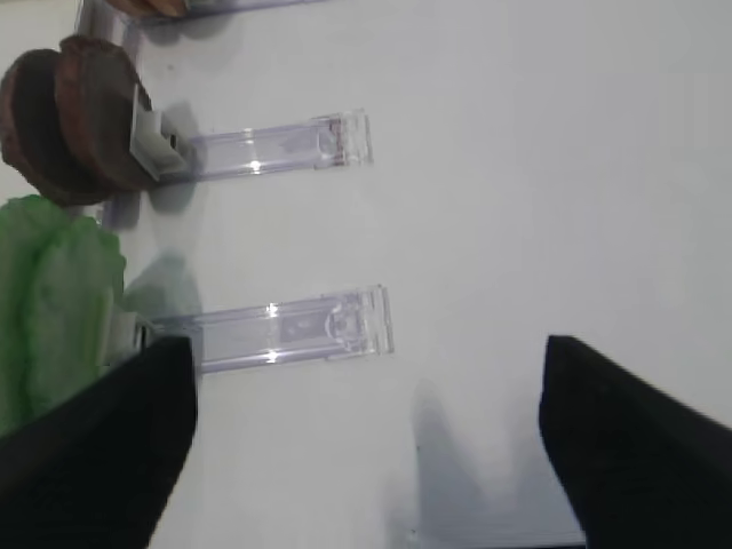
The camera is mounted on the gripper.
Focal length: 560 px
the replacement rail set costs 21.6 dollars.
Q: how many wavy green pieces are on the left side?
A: two pieces
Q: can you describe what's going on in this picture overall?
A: it's a view down onto a pale surface with clear plastic rails running across the left side. lettuce-like green pieces and round dark brown pieces stand on edge at the left, with white blocks next to them. dark gripper fingers poke in from the bottom of the frame.
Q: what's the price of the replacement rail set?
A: the replacement rail set costs 21.6 dollars.
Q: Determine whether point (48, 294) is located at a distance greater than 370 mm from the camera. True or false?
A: False.
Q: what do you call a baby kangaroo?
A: a joey
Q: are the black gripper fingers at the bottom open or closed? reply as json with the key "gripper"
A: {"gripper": "open"}
